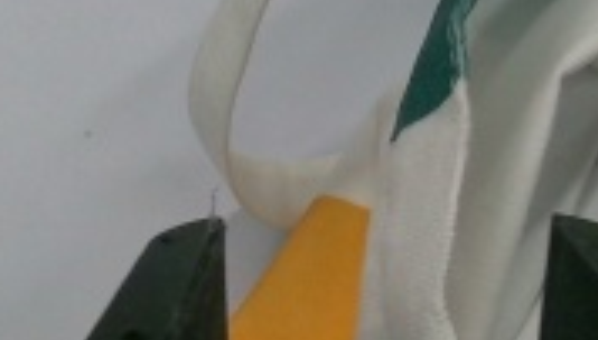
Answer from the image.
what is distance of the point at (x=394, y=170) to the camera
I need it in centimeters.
12.0

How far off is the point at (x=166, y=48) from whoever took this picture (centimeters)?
25.9

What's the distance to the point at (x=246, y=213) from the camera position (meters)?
0.223

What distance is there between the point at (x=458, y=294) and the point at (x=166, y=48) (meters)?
0.145

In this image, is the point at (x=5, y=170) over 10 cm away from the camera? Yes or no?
yes

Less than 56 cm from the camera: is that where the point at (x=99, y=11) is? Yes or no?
yes

